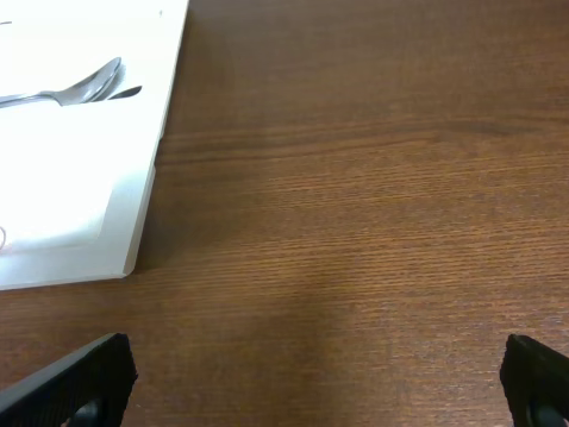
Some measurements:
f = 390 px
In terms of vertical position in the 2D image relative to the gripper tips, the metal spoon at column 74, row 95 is further up.
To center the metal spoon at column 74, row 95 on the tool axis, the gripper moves 18.8 centimetres left and 2.9 centimetres up.
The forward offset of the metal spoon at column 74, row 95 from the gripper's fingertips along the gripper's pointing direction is 23.7 centimetres.
